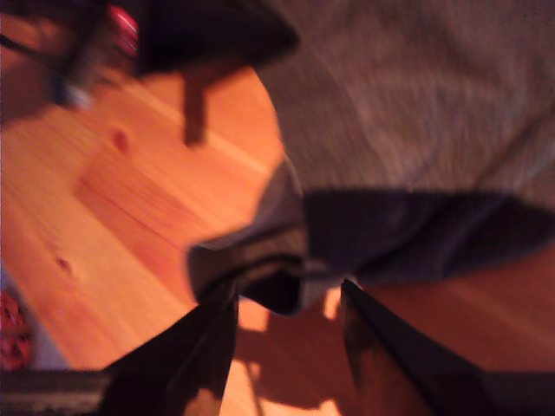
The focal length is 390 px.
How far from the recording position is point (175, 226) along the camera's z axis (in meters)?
0.25

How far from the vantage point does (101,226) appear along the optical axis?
278 mm

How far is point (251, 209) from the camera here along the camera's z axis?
0.727 feet

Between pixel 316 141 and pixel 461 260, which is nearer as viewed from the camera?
pixel 461 260

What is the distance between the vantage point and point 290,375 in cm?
19.2

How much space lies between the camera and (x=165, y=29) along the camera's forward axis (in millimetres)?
201

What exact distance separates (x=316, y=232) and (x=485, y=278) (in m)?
0.07

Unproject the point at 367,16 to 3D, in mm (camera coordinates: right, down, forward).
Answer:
(44, -100, 207)

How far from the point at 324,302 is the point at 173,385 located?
4.85 inches

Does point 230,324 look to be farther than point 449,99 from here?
No

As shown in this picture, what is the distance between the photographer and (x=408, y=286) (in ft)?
0.57

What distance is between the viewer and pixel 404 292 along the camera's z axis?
17.5cm

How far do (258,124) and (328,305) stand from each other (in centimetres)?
11.0

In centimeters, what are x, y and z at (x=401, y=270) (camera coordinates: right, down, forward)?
(5.3, 2.8, 17.5)

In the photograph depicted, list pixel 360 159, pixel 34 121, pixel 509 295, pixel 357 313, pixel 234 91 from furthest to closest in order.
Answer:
pixel 34 121 > pixel 234 91 > pixel 360 159 > pixel 509 295 > pixel 357 313

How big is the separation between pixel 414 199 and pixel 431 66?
65 millimetres

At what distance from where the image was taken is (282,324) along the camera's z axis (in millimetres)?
199
